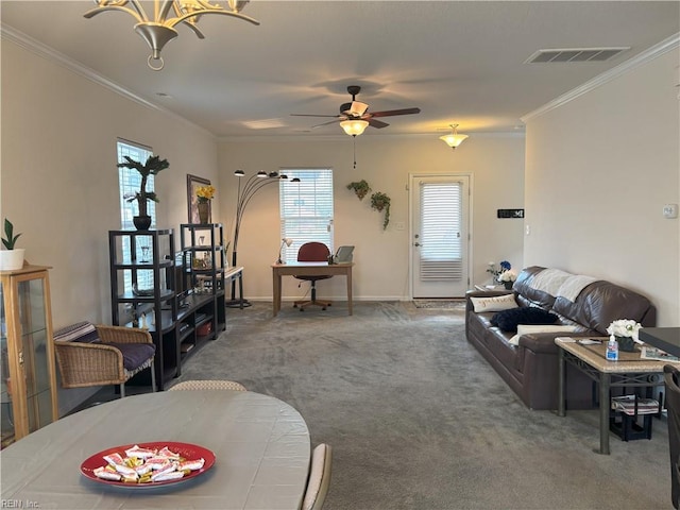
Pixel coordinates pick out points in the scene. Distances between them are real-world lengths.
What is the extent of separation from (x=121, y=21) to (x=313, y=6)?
1.20m

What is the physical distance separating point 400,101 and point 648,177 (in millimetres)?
2553

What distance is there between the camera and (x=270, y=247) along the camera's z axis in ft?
25.6

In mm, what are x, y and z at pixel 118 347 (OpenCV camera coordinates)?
(-1662, 698, 3537)

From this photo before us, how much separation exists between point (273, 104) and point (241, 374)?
2916mm

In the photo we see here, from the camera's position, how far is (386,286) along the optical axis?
7.82 metres

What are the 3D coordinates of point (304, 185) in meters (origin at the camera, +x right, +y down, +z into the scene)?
(-0.58, -1.14, 7.74)

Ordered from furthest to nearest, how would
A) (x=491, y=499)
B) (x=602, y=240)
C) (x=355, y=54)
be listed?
(x=602, y=240), (x=355, y=54), (x=491, y=499)

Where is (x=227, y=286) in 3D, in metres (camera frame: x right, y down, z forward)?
(-1.88, 0.53, 7.93)

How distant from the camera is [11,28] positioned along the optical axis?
293cm

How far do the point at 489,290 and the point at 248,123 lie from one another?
3823 millimetres

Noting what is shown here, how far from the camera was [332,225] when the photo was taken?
775cm

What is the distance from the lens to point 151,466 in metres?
1.39

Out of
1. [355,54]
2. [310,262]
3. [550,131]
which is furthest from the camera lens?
[310,262]

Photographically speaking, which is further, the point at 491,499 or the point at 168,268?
the point at 168,268

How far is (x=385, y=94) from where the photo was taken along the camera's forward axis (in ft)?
15.8

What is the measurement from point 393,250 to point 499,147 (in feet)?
7.83

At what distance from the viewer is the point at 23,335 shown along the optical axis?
267 cm

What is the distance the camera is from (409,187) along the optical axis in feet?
25.1

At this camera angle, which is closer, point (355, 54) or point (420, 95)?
point (355, 54)

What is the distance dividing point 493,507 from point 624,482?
78cm

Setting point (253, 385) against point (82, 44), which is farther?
point (253, 385)

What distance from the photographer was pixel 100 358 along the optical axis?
3178mm
